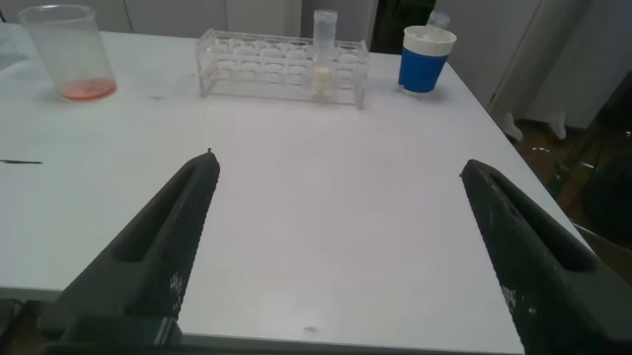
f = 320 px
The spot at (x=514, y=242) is 0.160 m above the table.
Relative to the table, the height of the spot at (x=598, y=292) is 0.168 m.
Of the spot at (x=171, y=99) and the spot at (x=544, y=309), the spot at (x=171, y=99) is lower.
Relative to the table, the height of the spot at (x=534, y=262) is 0.163 m.
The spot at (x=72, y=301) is 0.164 m above the table.
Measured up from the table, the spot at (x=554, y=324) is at 0.158 m.
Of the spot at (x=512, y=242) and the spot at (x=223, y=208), the spot at (x=223, y=208) is lower.
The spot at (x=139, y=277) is 0.163 m above the table.
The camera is 0.227 m above the table.
